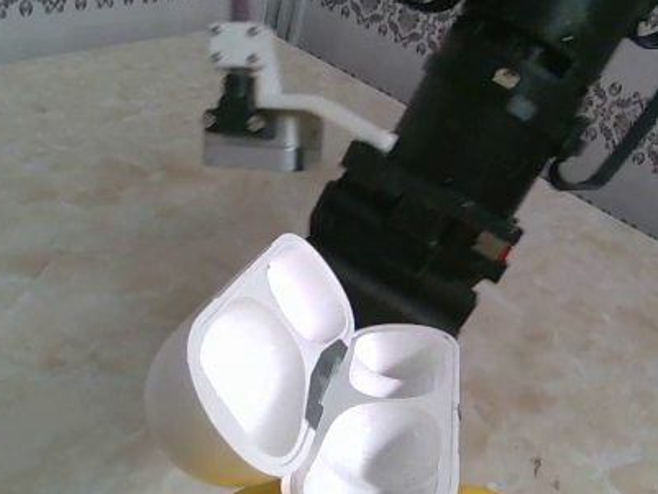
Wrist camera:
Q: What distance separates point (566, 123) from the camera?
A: 9 inches.
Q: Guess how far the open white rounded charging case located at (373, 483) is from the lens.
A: 3 inches.
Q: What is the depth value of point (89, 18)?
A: 27 inches.
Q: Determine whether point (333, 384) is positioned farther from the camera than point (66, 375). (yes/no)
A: No.
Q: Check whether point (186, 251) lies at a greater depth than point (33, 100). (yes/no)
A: No.
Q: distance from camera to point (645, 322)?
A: 21 inches.
